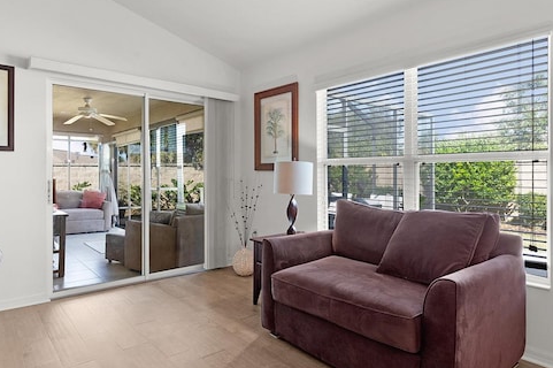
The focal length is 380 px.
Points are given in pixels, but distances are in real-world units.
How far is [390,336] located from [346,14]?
247cm

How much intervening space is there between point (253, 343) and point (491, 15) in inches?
102

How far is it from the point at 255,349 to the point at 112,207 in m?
2.21

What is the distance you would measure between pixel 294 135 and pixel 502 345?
2.51 metres

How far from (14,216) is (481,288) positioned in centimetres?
341

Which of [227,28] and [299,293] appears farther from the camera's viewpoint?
[227,28]

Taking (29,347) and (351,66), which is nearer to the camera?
(29,347)

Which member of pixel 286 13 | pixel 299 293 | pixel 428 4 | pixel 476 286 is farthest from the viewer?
pixel 286 13

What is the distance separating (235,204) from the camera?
451cm

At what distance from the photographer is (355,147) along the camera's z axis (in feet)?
10.7

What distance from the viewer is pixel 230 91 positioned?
4.48 metres

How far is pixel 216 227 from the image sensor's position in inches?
171

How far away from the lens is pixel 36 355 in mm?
2263

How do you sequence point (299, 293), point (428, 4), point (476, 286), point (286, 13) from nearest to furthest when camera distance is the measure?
point (476, 286), point (299, 293), point (428, 4), point (286, 13)

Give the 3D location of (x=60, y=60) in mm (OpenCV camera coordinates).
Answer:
(-1889, -1081, 3293)

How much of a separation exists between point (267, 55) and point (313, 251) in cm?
233

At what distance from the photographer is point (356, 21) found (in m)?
3.11

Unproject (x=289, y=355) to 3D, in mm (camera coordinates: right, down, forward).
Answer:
(76, 1033, 2260)

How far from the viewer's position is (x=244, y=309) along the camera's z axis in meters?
3.03

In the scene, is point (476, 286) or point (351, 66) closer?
point (476, 286)

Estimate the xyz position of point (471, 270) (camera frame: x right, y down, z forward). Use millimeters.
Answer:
(899, 399, 1716)

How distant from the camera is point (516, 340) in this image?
202 centimetres

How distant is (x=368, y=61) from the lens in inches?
122
